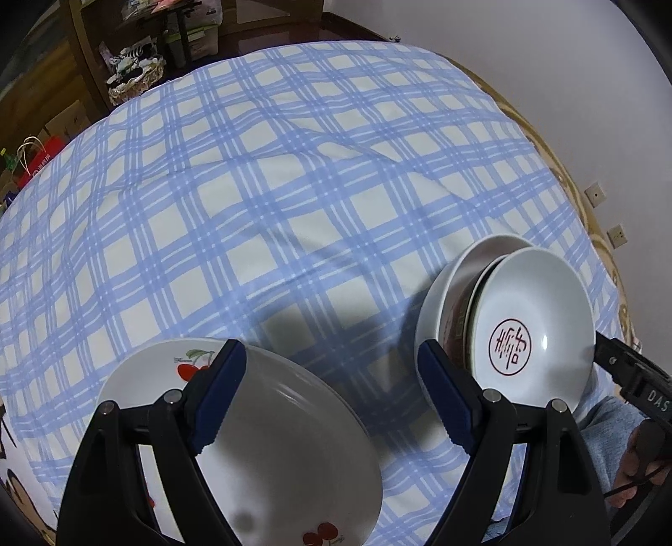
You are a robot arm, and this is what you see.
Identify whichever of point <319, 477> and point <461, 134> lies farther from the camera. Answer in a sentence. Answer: Given point <319, 477> and point <461, 134>, the farther one from the lens is point <461, 134>.
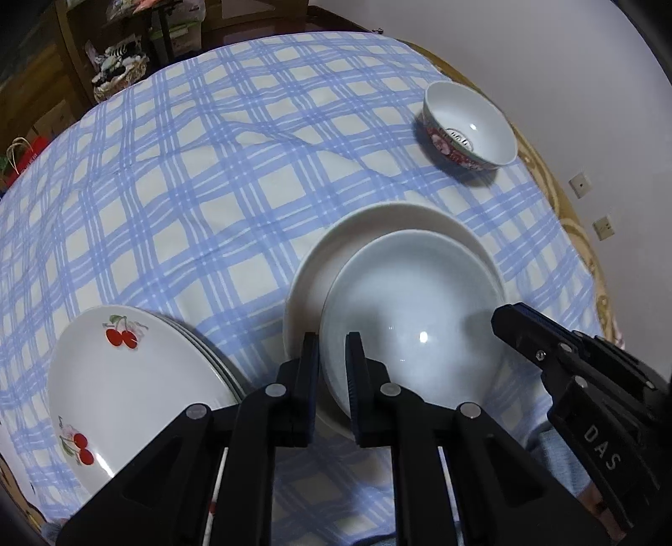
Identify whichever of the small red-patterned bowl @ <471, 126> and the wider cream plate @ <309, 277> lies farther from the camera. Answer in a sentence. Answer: Given the small red-patterned bowl @ <471, 126> and the wider cream plate @ <309, 277>, the farther one from the lens is the small red-patterned bowl.
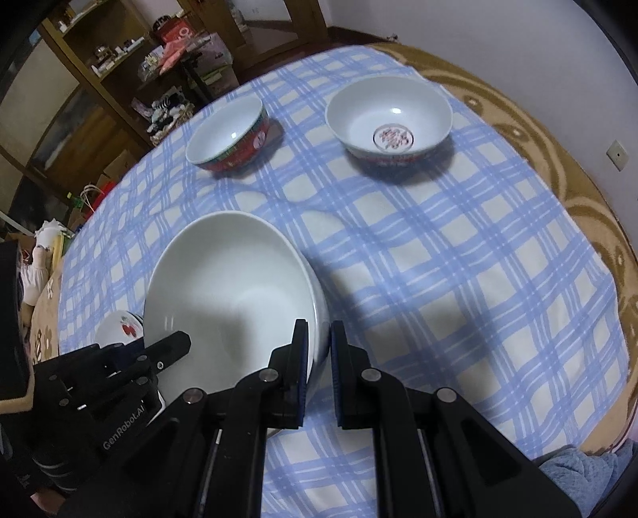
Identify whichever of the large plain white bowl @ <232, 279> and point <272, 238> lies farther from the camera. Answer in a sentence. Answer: Given the large plain white bowl @ <232, 279> and point <272, 238>, the farther one from the lens is the large plain white bowl @ <232, 279>.
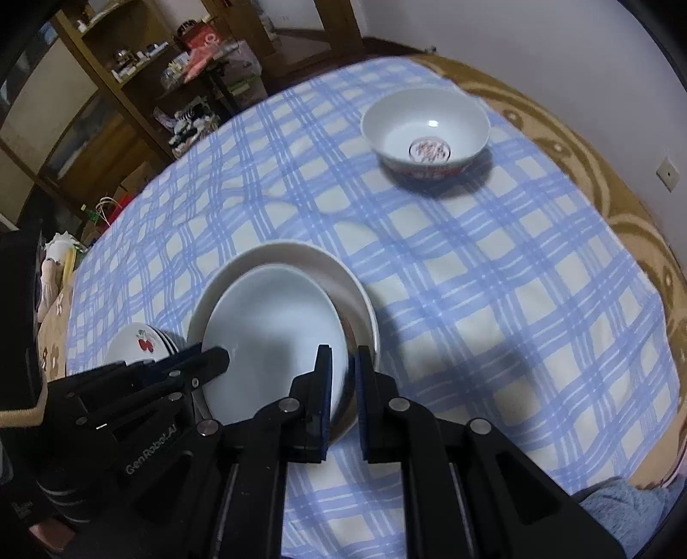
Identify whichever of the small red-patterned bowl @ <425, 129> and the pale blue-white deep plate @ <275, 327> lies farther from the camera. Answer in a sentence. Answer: Given the small red-patterned bowl @ <425, 129> and the pale blue-white deep plate @ <275, 327>, the farther one from the lens is the small red-patterned bowl.
